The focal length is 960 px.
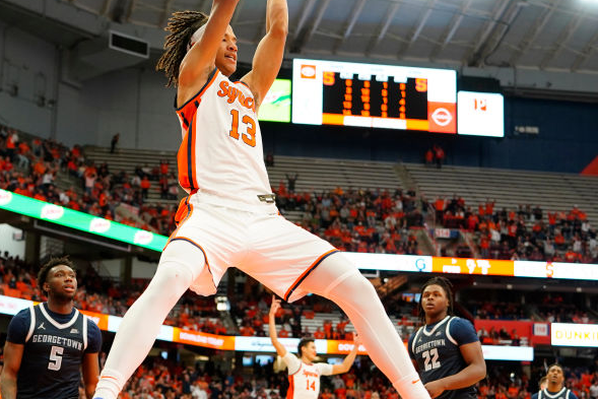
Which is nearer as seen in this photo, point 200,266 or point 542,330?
point 200,266

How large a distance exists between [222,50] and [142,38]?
1203 inches

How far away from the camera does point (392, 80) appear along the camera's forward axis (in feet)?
116

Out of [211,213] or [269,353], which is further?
[269,353]

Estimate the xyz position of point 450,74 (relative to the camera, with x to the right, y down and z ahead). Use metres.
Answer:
(5.67, -4.68, 35.97)

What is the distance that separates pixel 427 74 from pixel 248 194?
31.8 metres

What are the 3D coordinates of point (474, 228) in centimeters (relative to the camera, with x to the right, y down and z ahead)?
(670, 112, 3646)

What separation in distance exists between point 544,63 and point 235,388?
64.5 feet

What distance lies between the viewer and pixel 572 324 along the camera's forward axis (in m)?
34.5

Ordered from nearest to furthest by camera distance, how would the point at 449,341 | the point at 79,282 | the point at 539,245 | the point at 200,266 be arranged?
the point at 200,266
the point at 449,341
the point at 79,282
the point at 539,245

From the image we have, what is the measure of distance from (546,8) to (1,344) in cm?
2291

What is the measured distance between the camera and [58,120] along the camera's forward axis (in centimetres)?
3522

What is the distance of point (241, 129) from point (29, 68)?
3106 cm

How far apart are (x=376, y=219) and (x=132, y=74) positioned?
11.1 metres

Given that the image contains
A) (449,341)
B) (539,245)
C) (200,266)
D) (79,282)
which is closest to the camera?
(200,266)

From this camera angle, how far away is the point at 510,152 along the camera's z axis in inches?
1632

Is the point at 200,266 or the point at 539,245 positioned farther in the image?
the point at 539,245

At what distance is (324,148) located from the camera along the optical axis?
40034 mm

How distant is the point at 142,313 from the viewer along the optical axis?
430 cm

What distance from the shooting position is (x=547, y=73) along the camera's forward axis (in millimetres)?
39965

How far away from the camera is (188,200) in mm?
4738

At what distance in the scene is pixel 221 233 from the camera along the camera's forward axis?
14.8ft

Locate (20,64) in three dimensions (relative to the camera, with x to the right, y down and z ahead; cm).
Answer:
(-972, -472, 3393)
